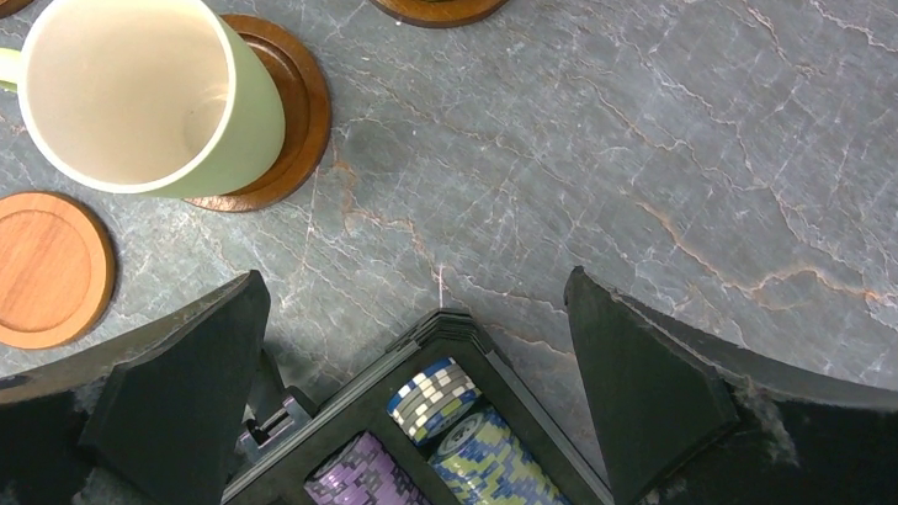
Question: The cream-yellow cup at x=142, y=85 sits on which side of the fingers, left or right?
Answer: left

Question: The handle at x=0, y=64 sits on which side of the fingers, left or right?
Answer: left

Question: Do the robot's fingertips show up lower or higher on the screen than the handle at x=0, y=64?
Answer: Lower.

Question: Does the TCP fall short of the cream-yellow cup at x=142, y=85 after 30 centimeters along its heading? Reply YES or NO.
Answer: NO.

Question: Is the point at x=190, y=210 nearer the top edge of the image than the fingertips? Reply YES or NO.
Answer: YES.

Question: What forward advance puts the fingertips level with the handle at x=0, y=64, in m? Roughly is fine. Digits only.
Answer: 0.10

